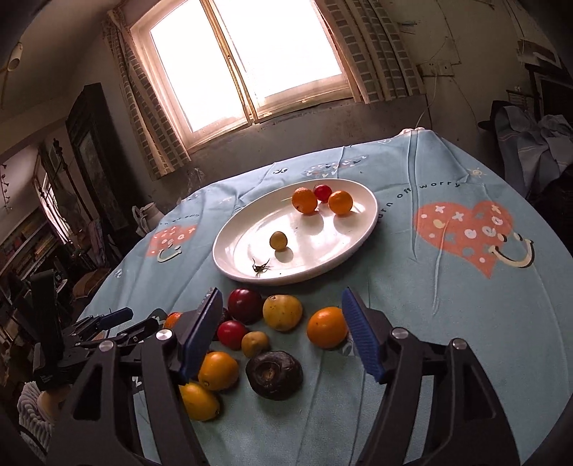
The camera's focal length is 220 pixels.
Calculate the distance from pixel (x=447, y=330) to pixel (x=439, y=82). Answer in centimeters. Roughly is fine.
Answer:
Just about 120 cm.
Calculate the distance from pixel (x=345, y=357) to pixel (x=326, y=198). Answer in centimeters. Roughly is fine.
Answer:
Just about 27 cm.
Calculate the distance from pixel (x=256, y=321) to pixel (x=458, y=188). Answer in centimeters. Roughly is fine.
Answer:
Just about 35 cm.
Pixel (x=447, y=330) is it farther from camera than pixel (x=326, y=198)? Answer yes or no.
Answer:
no
